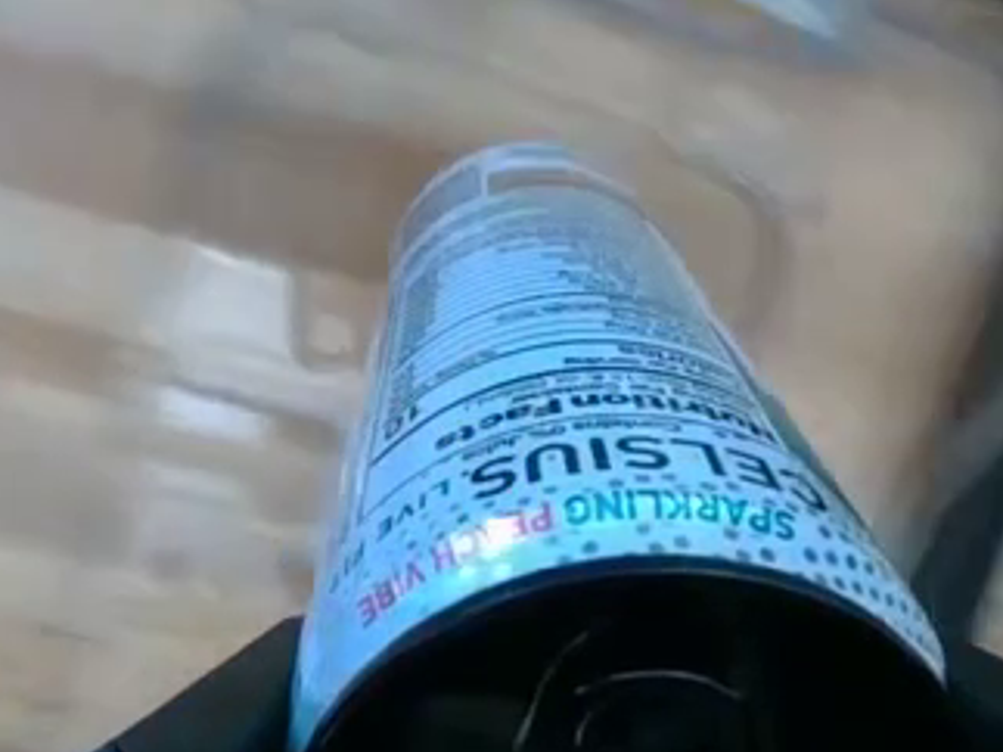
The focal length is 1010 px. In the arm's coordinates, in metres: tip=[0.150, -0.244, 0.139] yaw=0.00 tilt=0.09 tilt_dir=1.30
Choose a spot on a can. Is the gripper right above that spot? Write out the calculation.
Can: pixel (622, 725)
Going straight down, the gripper lands at: (602, 651)
Error right in the image ≈ -0.002 m
Error up in the image ≈ 0.008 m (measured in the arm's xy plane; from this camera angle, the point appears below the landing spot)
Image right, in the arm's axes = (cos(yaw), sin(yaw)) = (cos(0.00), sin(0.00)) = (1.000, 0.000)
Image up, in the arm's axes = (-sin(yaw), cos(yaw)) = (0.000, 1.000)
Move = error right × image right + error up × image up = -0.002 × (1.000, 0.000) + 0.008 × (0.000, 1.000) = (-0.002, 0.008) m
Goal = tip + move = (0.150, -0.244) + (-0.002, 0.008) = (0.148, -0.236) m
Length of the move = √((-0.002)² + 0.008²) = 0.008 m
Lined up (within 0.02 m)? 0.008 < 0.02, so yes
